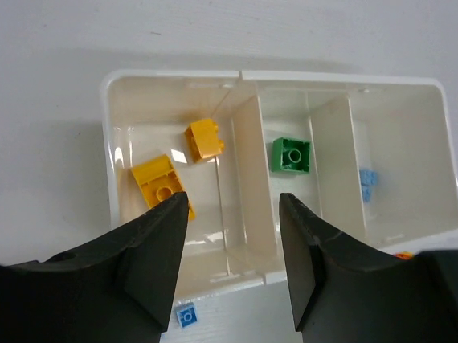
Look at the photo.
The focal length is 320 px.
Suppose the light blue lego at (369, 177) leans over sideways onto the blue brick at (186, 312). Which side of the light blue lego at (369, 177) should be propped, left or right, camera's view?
left

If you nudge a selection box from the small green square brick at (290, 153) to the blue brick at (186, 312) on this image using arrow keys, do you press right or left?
left

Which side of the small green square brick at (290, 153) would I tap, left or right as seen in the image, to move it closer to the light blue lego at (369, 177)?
left

